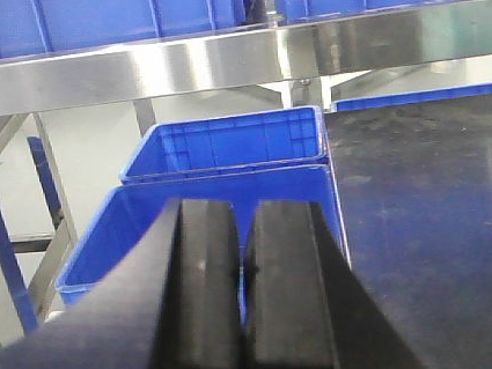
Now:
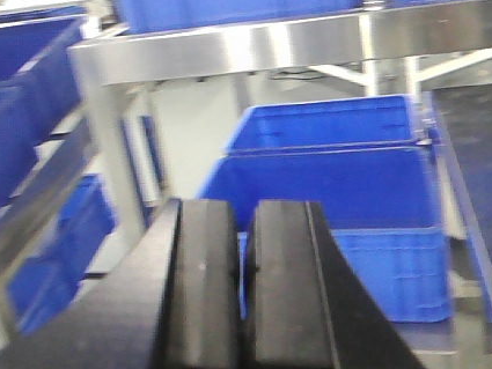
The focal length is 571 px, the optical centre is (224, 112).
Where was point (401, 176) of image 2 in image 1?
[309, 196]
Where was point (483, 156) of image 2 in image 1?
[379, 201]
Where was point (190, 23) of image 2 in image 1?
[51, 47]
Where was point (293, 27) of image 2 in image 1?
[171, 49]
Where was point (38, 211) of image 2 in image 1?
out of view
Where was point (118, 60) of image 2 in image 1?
out of view
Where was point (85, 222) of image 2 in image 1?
out of view
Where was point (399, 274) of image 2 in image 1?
hidden
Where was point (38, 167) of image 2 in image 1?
out of view
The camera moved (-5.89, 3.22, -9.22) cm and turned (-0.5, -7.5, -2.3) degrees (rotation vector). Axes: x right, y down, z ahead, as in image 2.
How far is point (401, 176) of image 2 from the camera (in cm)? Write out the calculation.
In image 1: (309, 196)
Lens distortion: small
Without the rotation = (309, 196) rotated by (0.5, 7.5, 2.3) degrees = (384, 198)
Disparity in y = 198 − 176 = 22 px
Pixels from centre = 198 − 112 = 86 px
Depth = (focal length × move down − pixels from centre × move ahead) / disparity = (571 × 3.22 − 86 × (-9.22)) / 22 = (1838.62 − (-792.92)) / 22 = 2631.54 / 22 = 119.6 cm
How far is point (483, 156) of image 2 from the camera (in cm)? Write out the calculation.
In image 1: (379, 201)
Lens distortion: small
Without the rotation = (379, 201) rotated by (0.5, 7.5, 2.3) degrees = (459, 208)
Disparity in y = 208 − 156 = 52 px
Pixels from centre = 208 − 112 = 96 px
Depth = (focal length × move down − pixels from centre × move ahead) / disparity = (571 × 3.22 − 96 × (-9.22)) / 52 = (1838.62 − (-885.12)) / 52 = 2723.74 / 52 = 52.4 cm
